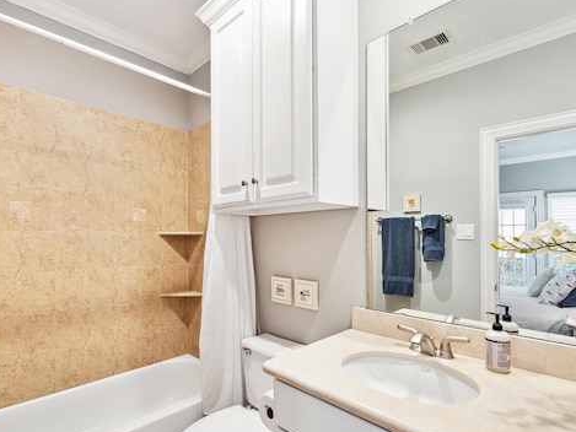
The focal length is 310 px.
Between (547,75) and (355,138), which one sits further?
(355,138)

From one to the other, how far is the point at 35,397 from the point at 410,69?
253cm

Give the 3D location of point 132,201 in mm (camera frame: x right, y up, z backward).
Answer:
(-1097, 98, -2171)

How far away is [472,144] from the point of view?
1106 millimetres

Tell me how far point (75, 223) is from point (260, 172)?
136 centimetres

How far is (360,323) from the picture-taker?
1316 mm

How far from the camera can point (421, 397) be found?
3.26ft

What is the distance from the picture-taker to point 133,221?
2169 millimetres

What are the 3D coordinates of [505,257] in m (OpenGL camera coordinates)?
(0.70, -0.13, -1.02)

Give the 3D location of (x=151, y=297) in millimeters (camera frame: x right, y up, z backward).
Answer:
(-983, -588, -2224)

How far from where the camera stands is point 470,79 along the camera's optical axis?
1.12 meters

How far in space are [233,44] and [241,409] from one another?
5.75 feet

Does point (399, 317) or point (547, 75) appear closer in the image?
point (547, 75)

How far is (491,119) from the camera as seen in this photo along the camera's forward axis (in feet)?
3.49

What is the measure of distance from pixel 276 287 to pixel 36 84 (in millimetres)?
1847

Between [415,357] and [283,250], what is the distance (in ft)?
2.70

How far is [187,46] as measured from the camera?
2271 millimetres

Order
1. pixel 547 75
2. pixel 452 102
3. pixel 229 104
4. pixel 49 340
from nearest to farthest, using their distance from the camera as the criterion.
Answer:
pixel 547 75 < pixel 452 102 < pixel 229 104 < pixel 49 340

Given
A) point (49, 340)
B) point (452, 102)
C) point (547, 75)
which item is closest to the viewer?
point (547, 75)

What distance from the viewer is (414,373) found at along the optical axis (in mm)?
1031

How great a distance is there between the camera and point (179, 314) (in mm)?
2381

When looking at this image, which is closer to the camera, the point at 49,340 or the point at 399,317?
the point at 399,317

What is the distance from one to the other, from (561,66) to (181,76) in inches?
94.4
